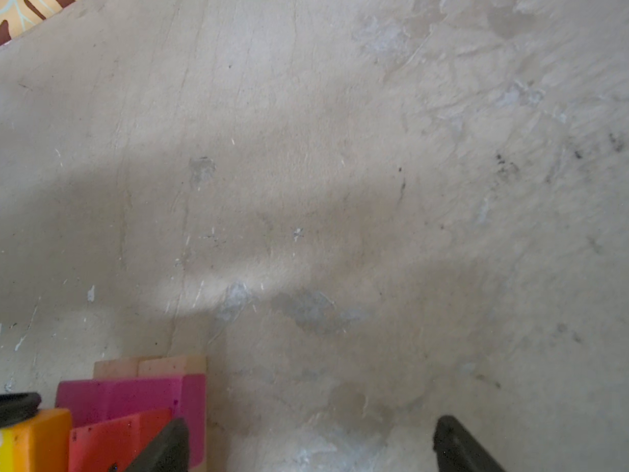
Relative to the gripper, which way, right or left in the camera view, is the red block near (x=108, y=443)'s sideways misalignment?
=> Left.
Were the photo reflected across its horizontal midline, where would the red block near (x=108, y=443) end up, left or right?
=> Left.
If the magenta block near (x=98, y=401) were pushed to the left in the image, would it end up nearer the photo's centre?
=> No.
